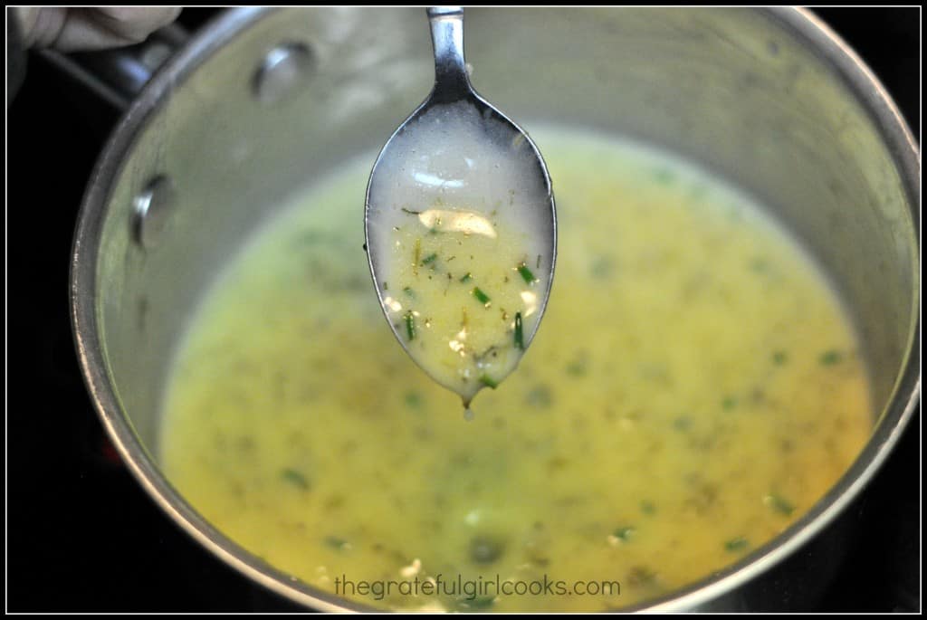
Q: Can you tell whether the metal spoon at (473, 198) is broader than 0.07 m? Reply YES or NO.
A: NO
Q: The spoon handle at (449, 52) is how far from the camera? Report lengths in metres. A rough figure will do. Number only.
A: 0.36
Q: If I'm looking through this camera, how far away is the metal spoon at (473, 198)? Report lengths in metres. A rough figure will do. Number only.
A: 0.37
